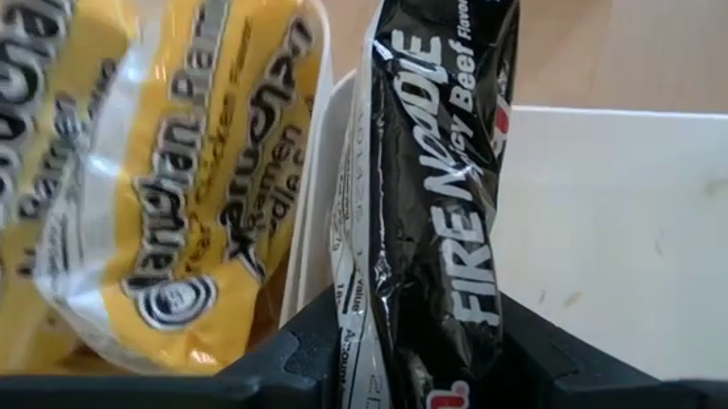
distance the black Fire Noodle packet located at x=439, y=199 to the surface at x=84, y=66: 11.0 centimetres.
sensor-to-surface at x=167, y=115 distance: 9.9 centimetres.
the black Fire Noodle packet located at x=439, y=199 camera depth: 7.1 centimetres.
which farther the surface at x=595, y=79 vs the surface at x=111, y=208: The surface at x=595, y=79.
the surface at x=84, y=66/the surface at x=456, y=88 closer to camera: The surface at x=456, y=88.
